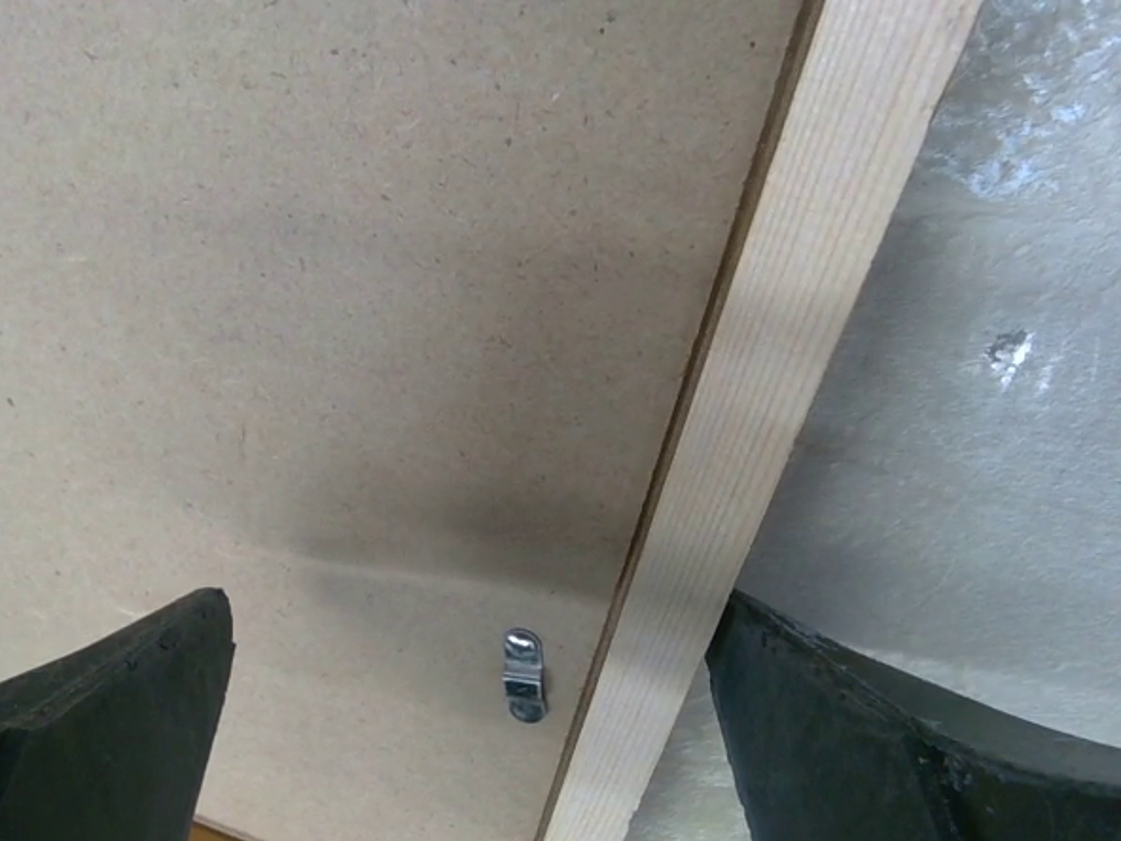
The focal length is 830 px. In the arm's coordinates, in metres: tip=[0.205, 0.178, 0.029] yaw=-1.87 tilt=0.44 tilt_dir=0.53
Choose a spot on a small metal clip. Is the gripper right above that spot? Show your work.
Small metal clip: pixel (523, 648)
Going straight down, the gripper lands at: (483, 578)
Gap right in the picture: about 0.009 m
Gap up in the picture: about -0.015 m
Picture right, in the arm's axes = (cos(yaw), sin(yaw)) = (cos(-1.87), sin(-1.87)) = (-0.295, -0.956)
Picture up, in the arm's axes = (-sin(yaw), cos(yaw)) = (0.956, -0.295)
Move = gap right * picture right + gap up * picture up = 0.009 * (-0.295, -0.956) + (-0.015) * (0.956, -0.295) = (-0.017, -0.004) m
Goal = tip + move = (0.205, 0.178) + (-0.017, -0.004) = (0.188, 0.174) m
Distance to move = sqrt((-0.017)^2 + (-0.004)^2) = 0.017 m
Lined up (within 0.02 m)? 0.017 < 0.02, so yes
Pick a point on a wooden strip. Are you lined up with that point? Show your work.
Wooden strip: pixel (875, 48)
Going straight down, the gripper lands at: (483, 578)
Gap right in the picture: about 0.048 m
Gap up in the picture: about 0.092 m
Picture right, in the arm's axes = (cos(yaw), sin(yaw)) = (cos(-1.87), sin(-1.87)) = (-0.295, -0.956)
Picture up, in the arm's axes = (-sin(yaw), cos(yaw)) = (0.956, -0.295)
Move = gap right * picture right + gap up * picture up = 0.048 * (-0.295, -0.956) + 0.092 * (0.956, -0.295) = (0.074, -0.073) m
Goal = tip + move = (0.205, 0.178) + (0.074, -0.073) = (0.279, 0.105) m
Distance to move = sqrt(0.074^2 + (-0.073)^2) = 0.104 m
Lined up (within 0.02 m)? 0.104 >= 0.02, so no
